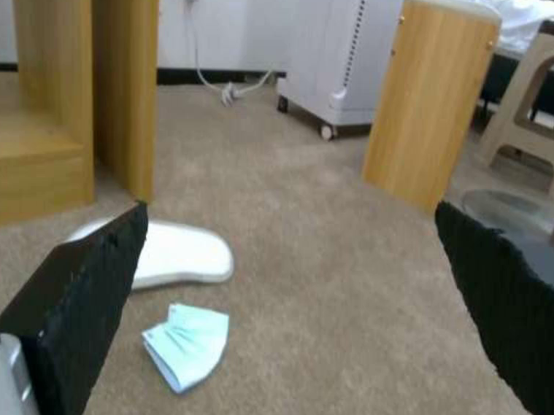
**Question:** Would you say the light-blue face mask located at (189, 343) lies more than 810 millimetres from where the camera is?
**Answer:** no

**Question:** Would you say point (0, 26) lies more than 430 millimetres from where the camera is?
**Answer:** yes

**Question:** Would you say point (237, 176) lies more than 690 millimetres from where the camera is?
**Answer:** yes

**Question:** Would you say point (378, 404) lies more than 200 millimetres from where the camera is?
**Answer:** yes

